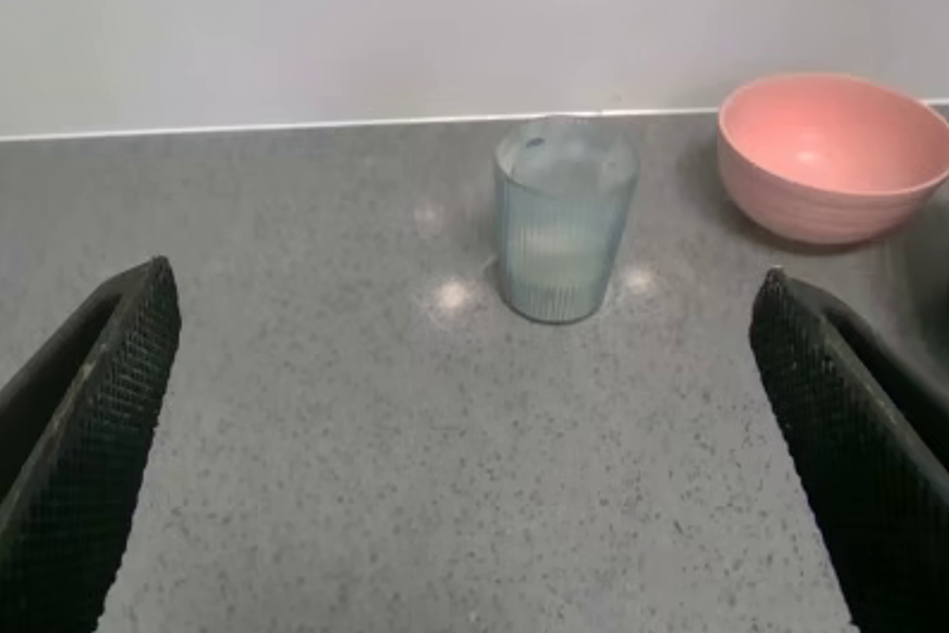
Jaw opening for the ribbed pale blue cup, in inches? Round it. Tell me briefly.
Answer: Somewhere near 3 inches.
Can u tell how long the ribbed pale blue cup is
Measure in inches. Round it. Tell me briefly.
Answer: Maybe 5 inches.
I'd like the distance from the camera to the ribbed pale blue cup. Measure in inches. Round it. Answer in a sentence.
Answer: Its depth is about 19 inches.
